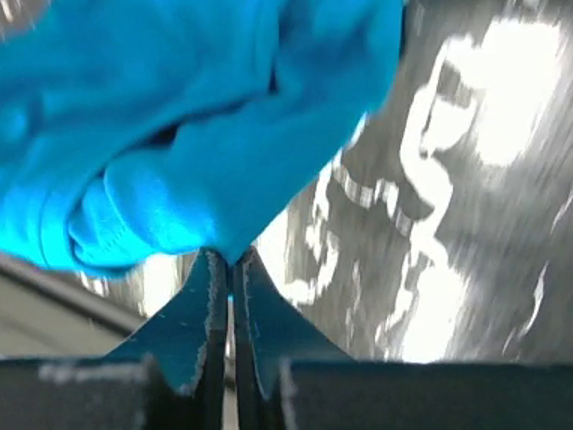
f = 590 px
Input: Please tell me the depth of the surface at [371, 170] as seen from the camera. I need it in inches.
Output: 10.3
Input: From the viewpoint of this shot, is the surface at [122, 394] under 3 inches away? Return a boolean.
Output: true
Input: Do you think the surface at [366, 158] or the surface at [152, 212] is closer to the camera?
Output: surface at [152, 212]
